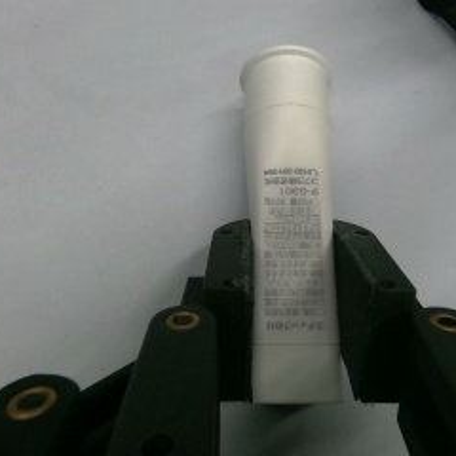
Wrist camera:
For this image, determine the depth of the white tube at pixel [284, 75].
10 cm
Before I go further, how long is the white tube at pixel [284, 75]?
8 cm
